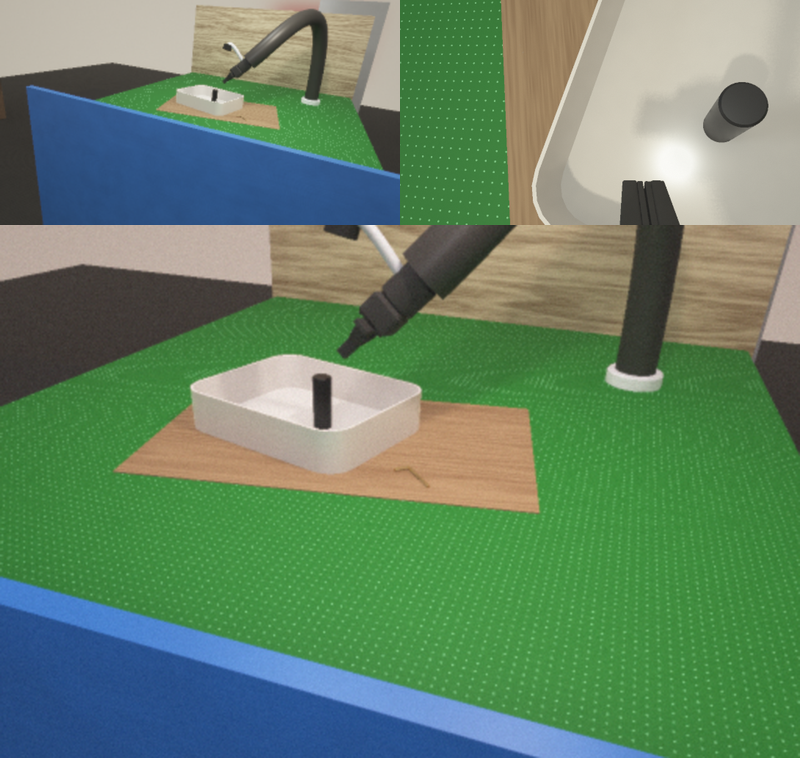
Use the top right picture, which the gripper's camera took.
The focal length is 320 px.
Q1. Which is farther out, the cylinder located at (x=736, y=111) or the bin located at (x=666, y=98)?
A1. The bin, I'd say.

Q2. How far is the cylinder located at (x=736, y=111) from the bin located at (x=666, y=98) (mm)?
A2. About 82 millimeters.

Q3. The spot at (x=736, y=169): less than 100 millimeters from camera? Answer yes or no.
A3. No.

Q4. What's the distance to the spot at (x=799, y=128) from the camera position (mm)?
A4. Its depth is about 223 millimeters.

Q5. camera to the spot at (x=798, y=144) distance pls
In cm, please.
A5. Maybe 22.1 centimeters.

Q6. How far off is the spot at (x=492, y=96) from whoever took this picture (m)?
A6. I'd estimate 0.281 meters.

